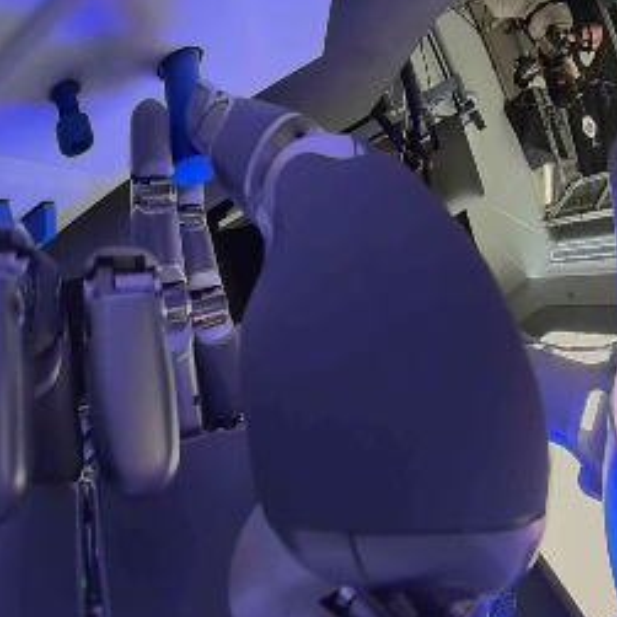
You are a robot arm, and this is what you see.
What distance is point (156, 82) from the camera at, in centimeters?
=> 11.8 centimeters.
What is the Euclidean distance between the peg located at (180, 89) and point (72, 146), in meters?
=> Straight line: 0.045 meters.
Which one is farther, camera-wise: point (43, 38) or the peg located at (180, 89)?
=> The more distant is the peg located at (180, 89).
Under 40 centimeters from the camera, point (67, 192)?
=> Yes
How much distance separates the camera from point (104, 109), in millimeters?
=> The camera is 112 millimeters from point (104, 109).
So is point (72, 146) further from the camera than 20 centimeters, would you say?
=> No
